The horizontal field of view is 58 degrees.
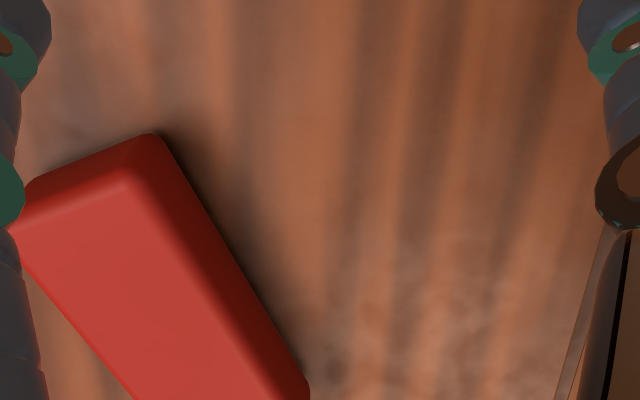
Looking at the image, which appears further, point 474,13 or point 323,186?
point 323,186

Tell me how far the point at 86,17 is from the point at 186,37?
0.131ft

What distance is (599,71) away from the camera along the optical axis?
8.1cm

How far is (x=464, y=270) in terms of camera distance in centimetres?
29.9

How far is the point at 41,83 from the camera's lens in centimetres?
24.6

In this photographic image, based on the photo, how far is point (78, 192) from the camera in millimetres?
225

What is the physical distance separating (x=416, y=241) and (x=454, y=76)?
86mm

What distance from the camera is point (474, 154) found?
10.45 inches

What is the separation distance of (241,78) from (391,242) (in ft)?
0.360

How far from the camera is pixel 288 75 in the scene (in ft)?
0.806

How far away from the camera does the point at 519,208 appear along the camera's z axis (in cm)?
28.0

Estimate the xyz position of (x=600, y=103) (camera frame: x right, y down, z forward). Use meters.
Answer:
(0.123, -0.042, 0.254)

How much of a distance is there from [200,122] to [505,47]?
0.134 meters

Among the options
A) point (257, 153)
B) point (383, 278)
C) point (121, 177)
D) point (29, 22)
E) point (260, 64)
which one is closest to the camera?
point (29, 22)

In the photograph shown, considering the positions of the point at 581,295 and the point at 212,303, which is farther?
the point at 581,295

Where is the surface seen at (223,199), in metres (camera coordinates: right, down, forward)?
(-0.046, 0.000, 0.276)

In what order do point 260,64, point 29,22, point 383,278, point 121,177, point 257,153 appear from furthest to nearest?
point 383,278 > point 257,153 > point 260,64 > point 121,177 > point 29,22

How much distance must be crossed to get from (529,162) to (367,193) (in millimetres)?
76

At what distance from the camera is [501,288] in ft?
1.002

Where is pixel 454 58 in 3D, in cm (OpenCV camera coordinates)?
(5.6, -5.9, 24.3)

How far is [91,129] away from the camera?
0.257 m

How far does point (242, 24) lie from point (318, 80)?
0.039 meters

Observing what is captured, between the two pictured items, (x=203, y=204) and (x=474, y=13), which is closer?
(x=474, y=13)
